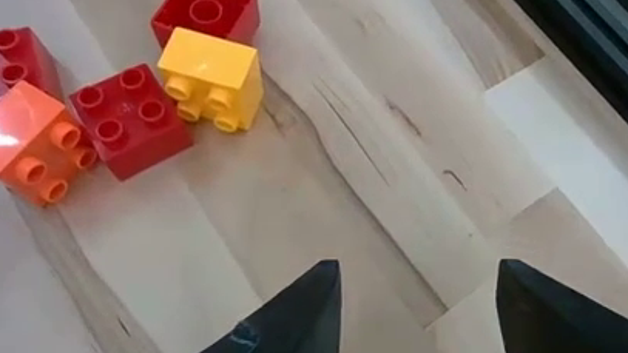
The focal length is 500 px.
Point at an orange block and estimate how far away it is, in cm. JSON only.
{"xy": [23, 142], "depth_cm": 16.5}
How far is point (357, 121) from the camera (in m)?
0.22
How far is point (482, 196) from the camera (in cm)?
21.5
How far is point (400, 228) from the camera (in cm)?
20.5
